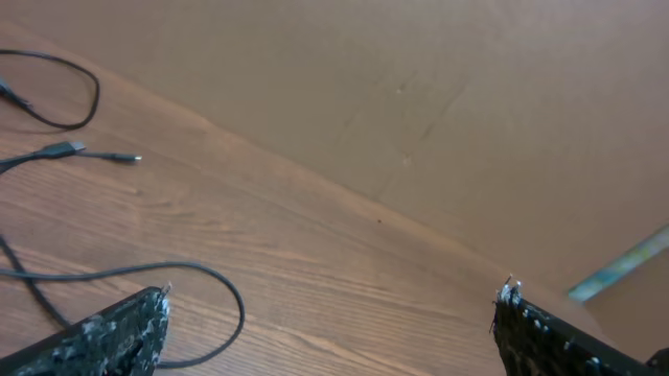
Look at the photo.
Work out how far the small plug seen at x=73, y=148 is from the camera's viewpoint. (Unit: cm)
38.1 centimetres
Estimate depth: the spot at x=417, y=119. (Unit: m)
0.655 metres
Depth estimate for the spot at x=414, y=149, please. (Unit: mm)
689 millimetres
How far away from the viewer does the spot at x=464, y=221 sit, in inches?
31.5 inches
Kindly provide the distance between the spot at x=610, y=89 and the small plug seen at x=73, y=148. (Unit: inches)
34.6 inches
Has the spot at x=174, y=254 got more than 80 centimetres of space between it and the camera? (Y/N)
N
